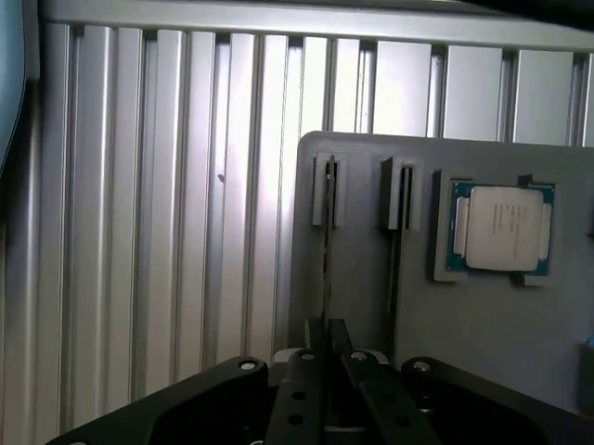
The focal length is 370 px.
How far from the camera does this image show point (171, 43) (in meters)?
0.200

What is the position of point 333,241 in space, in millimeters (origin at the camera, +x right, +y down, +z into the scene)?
(20, 8, 197)

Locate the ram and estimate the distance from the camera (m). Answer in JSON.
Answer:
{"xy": [327, 251], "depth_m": 0.191}

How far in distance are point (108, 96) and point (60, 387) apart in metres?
0.168

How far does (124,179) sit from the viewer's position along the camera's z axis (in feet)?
0.668

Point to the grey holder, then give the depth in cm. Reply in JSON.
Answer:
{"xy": [372, 305], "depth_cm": 19.8}

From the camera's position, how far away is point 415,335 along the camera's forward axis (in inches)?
7.84

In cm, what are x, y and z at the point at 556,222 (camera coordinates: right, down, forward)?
(13.4, -0.2, 18.7)

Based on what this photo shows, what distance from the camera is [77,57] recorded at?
0.202m

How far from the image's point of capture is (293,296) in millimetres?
200

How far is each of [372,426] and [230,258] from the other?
0.140 meters

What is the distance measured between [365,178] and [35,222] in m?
0.185

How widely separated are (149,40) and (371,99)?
0.424ft

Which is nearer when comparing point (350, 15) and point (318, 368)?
point (318, 368)

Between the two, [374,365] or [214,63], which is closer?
[374,365]

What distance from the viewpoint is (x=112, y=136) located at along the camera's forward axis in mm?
203

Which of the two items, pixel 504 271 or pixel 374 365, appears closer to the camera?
pixel 374 365

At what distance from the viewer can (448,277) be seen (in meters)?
0.188

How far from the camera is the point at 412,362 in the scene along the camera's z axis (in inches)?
4.24
